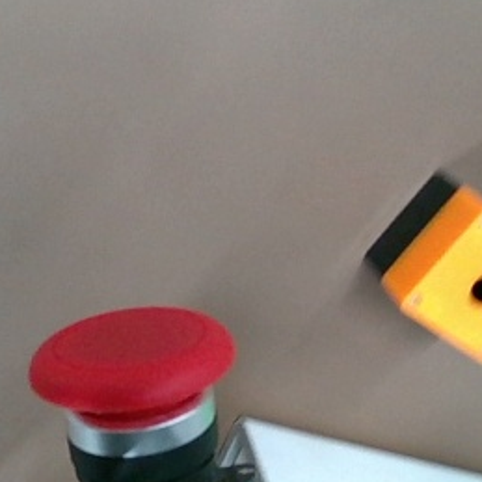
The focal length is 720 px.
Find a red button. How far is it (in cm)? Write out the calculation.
Location: (134, 367)
Opposite edges: (30, 379), (233, 357)
Size in pixels = sqrt((233 - 30)^2 + (379 - 357)^2) = 204 px
Actual size: about 3.9 cm
Depth = focal length * actual size / size in pixels = 720 * 3.9 / 204 = 13.8 cm
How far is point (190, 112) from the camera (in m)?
0.404
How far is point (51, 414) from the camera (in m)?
0.485
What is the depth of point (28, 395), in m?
0.476
